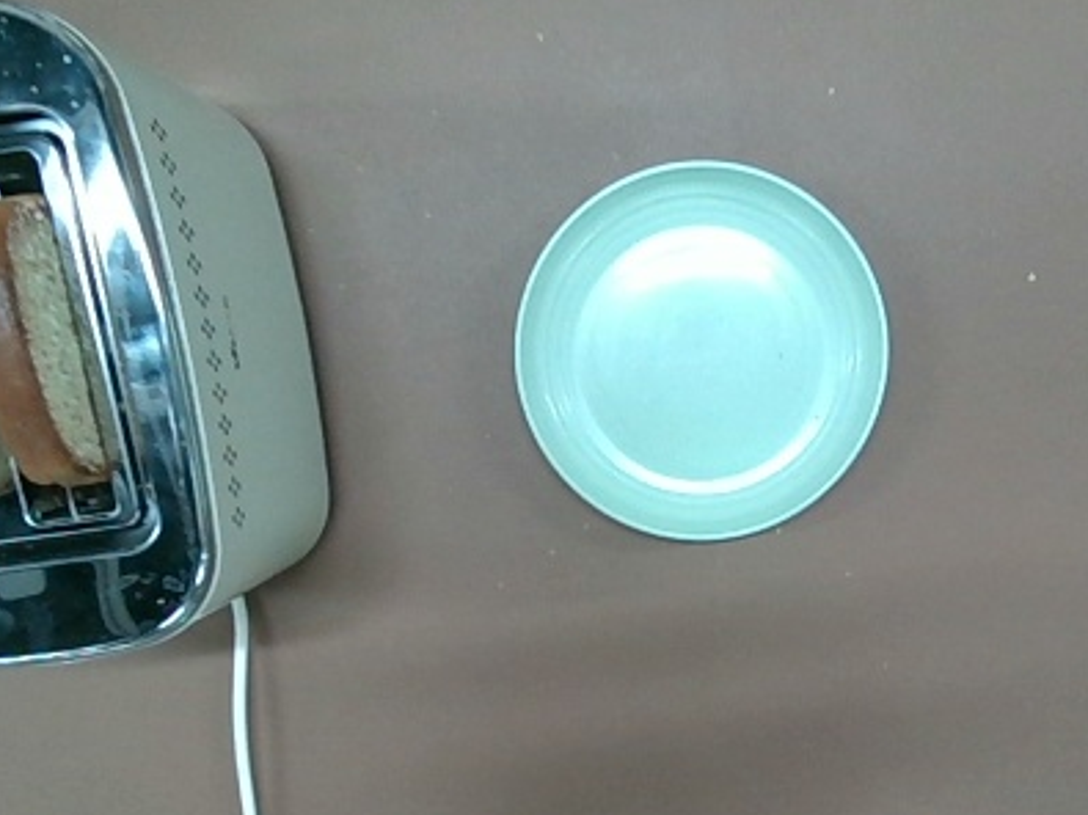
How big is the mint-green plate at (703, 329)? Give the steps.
Real span ≈ 19.8 cm
Edges: (569, 483), (834, 219)
Span in pixels = √((834 − 569)² + (483 − 219)²) = 374 px
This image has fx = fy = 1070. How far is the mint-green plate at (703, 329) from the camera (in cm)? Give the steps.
Depth = focal length × real span / span in pixels = 1070 × 19.8 / 374 = 56.6 cm
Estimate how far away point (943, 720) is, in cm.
63.6
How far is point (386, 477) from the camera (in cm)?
60.0
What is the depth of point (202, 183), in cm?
45.8
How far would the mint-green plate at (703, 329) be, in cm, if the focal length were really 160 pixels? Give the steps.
Depth = focal length × real span / span in pixels = 160 × 19.8 / 374 = 8.5 cm
